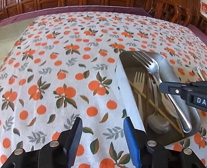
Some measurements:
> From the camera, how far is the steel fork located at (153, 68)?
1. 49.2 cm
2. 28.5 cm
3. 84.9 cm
2
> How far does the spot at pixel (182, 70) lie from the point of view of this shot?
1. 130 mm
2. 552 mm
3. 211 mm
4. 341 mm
4
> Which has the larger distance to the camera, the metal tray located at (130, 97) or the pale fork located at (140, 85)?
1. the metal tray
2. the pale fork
2
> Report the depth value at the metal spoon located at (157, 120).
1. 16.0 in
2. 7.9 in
2
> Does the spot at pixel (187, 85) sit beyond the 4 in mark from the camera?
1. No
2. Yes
2
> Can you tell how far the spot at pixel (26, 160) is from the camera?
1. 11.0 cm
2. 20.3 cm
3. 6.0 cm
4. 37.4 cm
3
